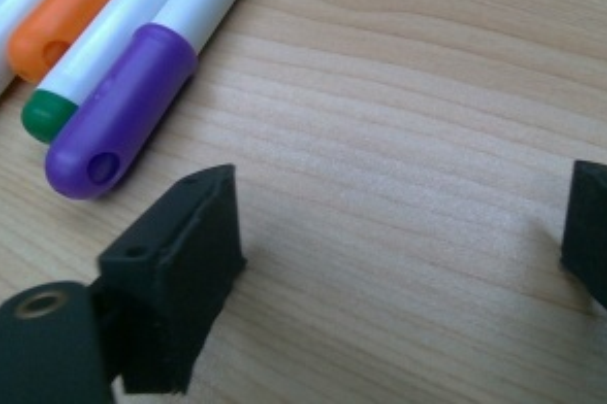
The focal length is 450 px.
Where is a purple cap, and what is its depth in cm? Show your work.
Location: (100, 141)
Edge pixels: (63, 192), (177, 33)
Span in the image = √((177 - 63)² + (192 - 33)²) = 196 px
Physical span ≈ 4.6 cm
Distance = focal length · physical span / span in the image = 450 · 4.6 / 196 = 10.6 cm
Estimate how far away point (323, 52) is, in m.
0.135
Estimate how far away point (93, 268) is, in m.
0.102
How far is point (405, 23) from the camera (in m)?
0.140
